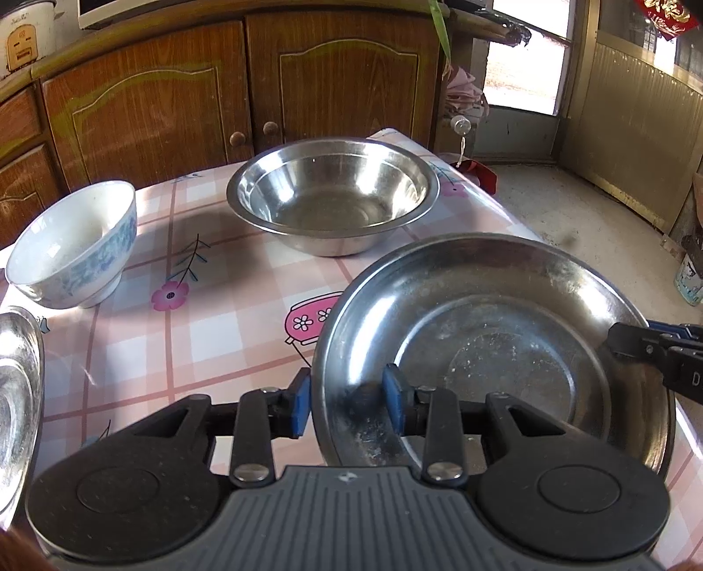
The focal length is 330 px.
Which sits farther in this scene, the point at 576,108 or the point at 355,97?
the point at 576,108

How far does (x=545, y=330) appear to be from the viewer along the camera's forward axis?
183mm

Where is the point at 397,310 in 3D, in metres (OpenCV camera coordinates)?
(0.027, 0.006, 0.189)

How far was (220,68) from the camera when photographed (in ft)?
1.307

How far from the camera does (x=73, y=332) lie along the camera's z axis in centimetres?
18.7

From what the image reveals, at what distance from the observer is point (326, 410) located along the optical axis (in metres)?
0.131

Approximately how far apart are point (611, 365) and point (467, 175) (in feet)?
2.985

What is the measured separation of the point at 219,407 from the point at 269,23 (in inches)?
22.04

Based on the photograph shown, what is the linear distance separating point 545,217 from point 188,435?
1461 millimetres

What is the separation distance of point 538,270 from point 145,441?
0.224 metres

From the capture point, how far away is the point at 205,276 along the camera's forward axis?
23.4 centimetres

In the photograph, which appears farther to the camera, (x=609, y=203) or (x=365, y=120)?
(x=609, y=203)

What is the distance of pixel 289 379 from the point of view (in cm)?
17.6

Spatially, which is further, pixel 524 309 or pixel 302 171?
pixel 302 171

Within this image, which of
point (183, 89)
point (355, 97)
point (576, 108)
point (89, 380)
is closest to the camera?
point (89, 380)

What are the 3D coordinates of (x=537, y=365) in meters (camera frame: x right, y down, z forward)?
(0.112, 0.039, 0.171)

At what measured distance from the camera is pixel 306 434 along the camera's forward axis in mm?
151

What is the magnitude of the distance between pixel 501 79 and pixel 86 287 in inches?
72.20

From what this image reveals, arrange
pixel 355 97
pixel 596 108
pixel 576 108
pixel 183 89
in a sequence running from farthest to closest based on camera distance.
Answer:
pixel 576 108, pixel 596 108, pixel 355 97, pixel 183 89

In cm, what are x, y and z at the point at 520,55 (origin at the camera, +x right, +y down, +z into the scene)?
(88.8, -127.7, 117.5)

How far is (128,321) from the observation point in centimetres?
19.9

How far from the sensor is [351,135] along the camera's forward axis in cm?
57.3

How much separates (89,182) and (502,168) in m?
1.735
